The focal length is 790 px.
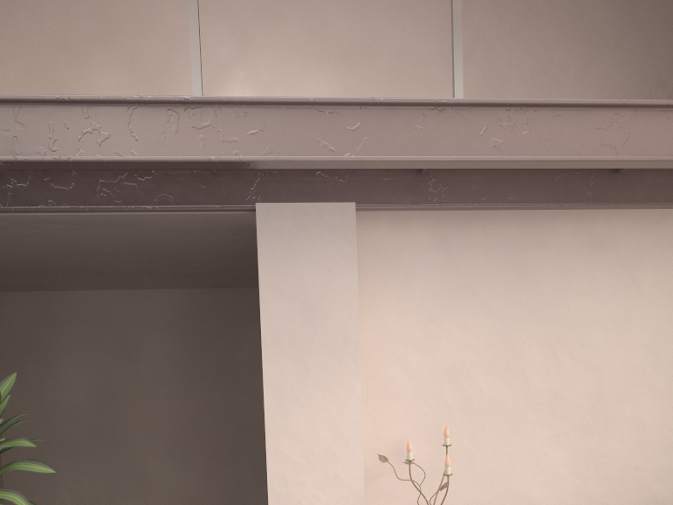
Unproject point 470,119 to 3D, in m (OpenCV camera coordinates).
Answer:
(0.46, -0.44, 2.87)

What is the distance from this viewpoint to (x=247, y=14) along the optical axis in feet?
18.2

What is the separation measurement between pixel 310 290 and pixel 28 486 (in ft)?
11.2

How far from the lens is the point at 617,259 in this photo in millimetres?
3572

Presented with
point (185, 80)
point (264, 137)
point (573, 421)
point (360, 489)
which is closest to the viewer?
point (264, 137)

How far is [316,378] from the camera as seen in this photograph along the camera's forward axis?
126 inches

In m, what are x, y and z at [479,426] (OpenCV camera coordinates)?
(0.63, 0.75, 3.41)

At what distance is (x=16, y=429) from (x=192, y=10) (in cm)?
381

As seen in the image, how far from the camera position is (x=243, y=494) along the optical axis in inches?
220

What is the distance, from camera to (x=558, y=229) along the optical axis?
11.7 feet

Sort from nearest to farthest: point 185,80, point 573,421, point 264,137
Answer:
point 264,137 → point 573,421 → point 185,80

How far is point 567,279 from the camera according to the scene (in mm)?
3542

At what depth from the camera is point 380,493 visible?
332 cm

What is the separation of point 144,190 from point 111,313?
2519 mm

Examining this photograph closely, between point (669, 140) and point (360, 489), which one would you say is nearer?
point (669, 140)

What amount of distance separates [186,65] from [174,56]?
88 millimetres

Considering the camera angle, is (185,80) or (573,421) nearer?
(573,421)

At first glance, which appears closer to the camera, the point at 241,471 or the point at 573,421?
the point at 573,421

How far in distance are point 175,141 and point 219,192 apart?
2.29ft

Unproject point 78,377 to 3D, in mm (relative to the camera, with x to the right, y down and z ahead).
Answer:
(-1830, 871, 5656)

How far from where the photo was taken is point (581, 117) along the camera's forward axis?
291cm

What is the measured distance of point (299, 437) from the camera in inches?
124

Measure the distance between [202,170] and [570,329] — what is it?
1.72m
